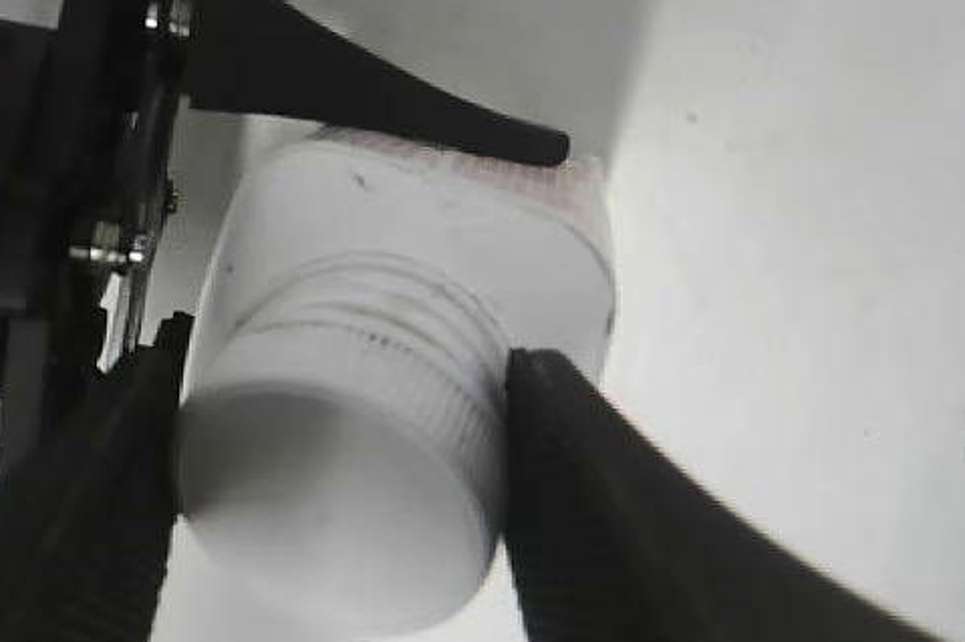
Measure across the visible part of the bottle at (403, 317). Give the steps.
True size ≈ 7.3 cm
Opposite edges: (354, 630), (430, 147)
Size in pixels = sqrt((430 - 354)^2 + (630 - 147)^2) = 489 px
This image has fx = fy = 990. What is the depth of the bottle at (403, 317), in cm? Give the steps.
Distance = focal length * true size / size in pixels = 990 * 7.3 / 489 = 14.8 cm
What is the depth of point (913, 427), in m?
0.232
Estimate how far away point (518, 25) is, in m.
0.220
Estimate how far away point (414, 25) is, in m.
0.224
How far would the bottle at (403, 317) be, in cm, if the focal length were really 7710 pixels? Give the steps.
Distance = focal length * true size / size in pixels = 7710 * 7.3 / 489 = 115.1 cm
